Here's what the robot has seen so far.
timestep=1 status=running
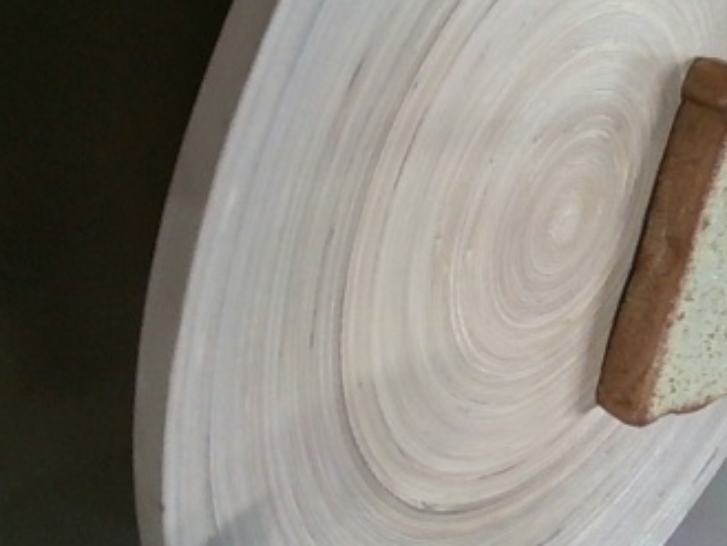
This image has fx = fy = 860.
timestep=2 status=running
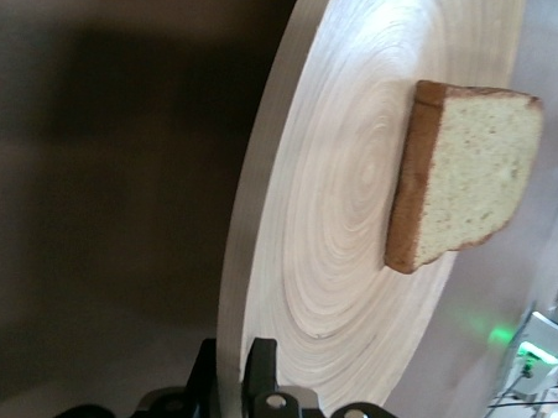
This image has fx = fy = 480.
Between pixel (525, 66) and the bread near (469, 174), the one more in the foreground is the bread near (469, 174).
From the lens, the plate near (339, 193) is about 8.9 inches away.
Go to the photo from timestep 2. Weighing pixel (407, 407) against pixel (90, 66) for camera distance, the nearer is pixel (90, 66).
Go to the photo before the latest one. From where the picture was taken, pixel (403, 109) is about 6.6 inches away.
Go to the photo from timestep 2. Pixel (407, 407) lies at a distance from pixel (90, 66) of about 21.7 inches.
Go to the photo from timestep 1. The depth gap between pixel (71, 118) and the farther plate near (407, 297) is 2.5 inches.
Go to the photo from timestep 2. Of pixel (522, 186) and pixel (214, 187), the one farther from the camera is pixel (522, 186).
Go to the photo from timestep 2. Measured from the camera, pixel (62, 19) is 4.8 inches away.
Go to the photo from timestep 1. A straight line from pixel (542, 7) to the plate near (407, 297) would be 2.8 inches long.
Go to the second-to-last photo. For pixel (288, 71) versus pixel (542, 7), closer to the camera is pixel (288, 71).
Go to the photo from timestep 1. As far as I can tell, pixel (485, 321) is 9.1 inches from the camera.
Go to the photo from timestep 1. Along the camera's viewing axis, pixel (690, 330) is 10.7 inches out.
